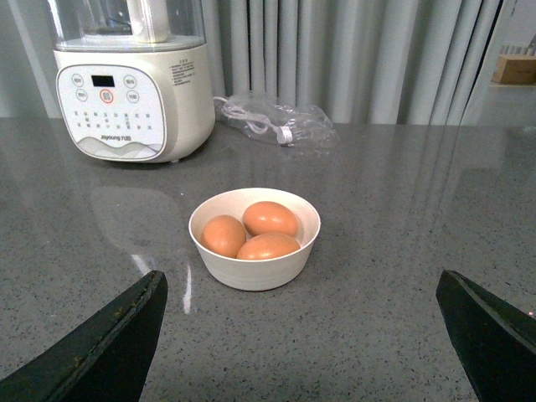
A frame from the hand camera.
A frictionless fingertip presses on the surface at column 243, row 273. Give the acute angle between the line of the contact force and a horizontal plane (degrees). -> about 15 degrees
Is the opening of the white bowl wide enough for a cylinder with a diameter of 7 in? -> no
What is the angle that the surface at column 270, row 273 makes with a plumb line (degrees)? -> about 15 degrees
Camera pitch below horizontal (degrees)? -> about 30 degrees
